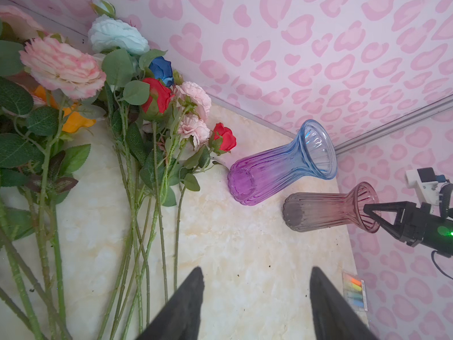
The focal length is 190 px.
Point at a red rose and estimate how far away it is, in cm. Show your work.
Position in the image: (221, 131)
Endpoints: (216, 124), (230, 149)
Apparent size = sqrt((230 - 216)^2 + (149 - 124)^2) = 29 px
True size ≈ 6.1 cm
Depth = focal length * true size / apparent size = 190 * 6.1 / 29 = 40.0 cm
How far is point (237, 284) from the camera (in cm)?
38.6
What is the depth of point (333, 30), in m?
0.40
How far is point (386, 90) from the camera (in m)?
0.57
